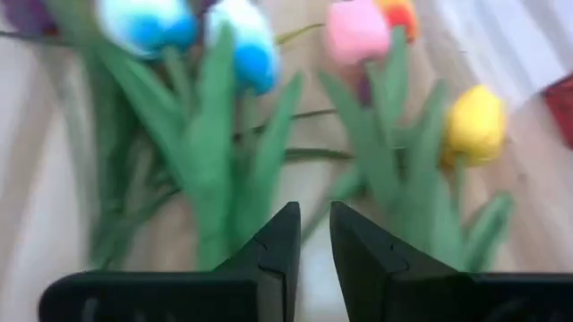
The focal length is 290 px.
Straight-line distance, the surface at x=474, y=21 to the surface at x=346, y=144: 7.3 inches.
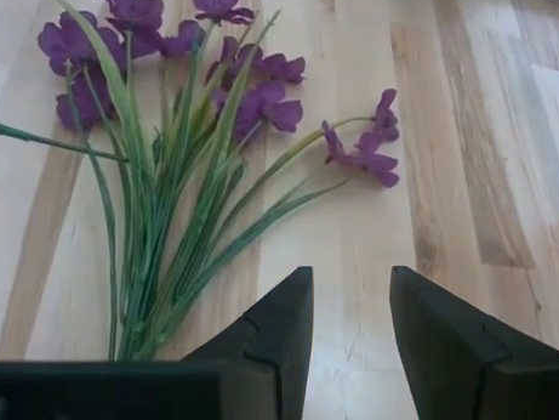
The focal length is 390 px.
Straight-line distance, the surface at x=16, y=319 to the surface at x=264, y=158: 5.3 inches.
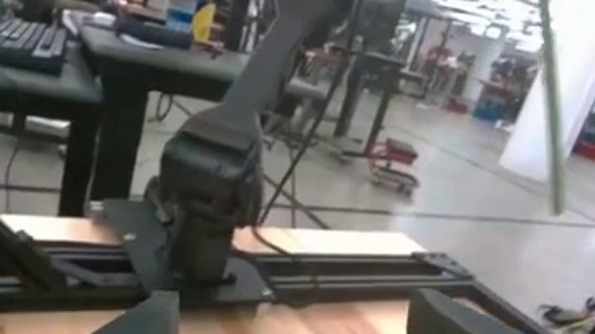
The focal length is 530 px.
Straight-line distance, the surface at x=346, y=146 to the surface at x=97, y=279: 172.6 inches.
